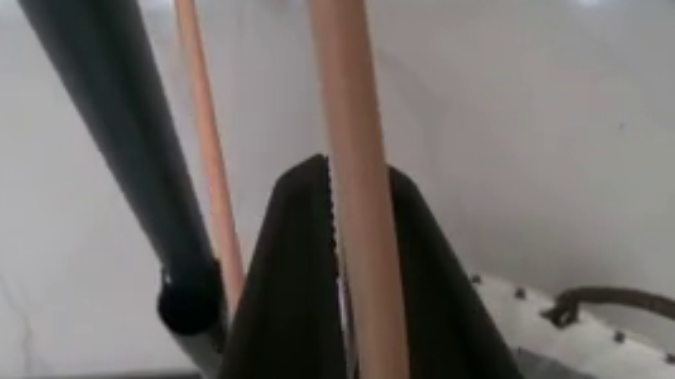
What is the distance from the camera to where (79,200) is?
3.608 feet

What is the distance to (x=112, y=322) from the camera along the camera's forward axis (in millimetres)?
1043

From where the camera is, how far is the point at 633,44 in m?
1.24

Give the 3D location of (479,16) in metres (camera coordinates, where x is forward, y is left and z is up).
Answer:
(1.238, -0.207, 0.257)

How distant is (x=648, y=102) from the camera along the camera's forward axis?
121.2 cm

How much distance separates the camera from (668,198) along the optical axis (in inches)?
45.91

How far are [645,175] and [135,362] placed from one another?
29.26 inches

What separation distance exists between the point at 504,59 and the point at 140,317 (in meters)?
0.64

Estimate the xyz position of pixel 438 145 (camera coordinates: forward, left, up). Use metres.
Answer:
(1.168, -0.139, 0.062)

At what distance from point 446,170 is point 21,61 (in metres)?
0.64

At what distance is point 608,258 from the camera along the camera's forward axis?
1132 millimetres

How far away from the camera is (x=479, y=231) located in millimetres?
1131

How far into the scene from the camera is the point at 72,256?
3.514 feet

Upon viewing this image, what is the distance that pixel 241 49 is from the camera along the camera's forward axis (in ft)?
3.93

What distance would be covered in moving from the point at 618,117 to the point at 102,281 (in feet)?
2.49

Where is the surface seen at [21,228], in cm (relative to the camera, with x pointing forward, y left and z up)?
(107.9, 43.2, -5.4)
